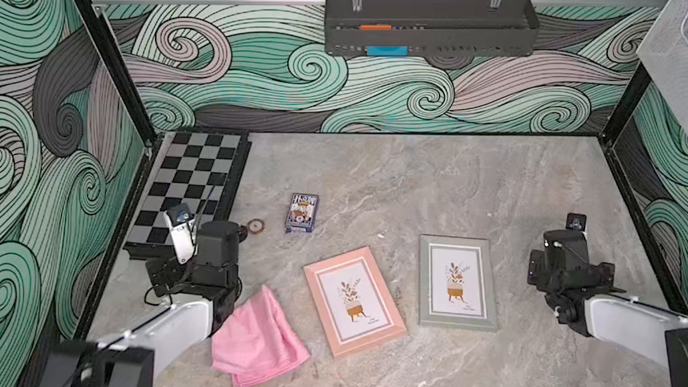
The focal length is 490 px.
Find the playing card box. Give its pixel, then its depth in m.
(300, 218), 1.051 m
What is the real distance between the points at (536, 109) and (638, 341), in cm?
76.2
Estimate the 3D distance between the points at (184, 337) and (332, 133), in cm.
76.6
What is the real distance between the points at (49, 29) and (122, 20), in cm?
16.6
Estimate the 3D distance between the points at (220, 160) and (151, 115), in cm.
25.5
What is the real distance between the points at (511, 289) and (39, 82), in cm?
95.7
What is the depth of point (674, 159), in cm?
104.2
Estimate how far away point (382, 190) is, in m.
1.136
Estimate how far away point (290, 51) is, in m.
1.104
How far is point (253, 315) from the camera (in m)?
0.906
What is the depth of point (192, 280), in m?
0.713
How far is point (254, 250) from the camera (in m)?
1.026
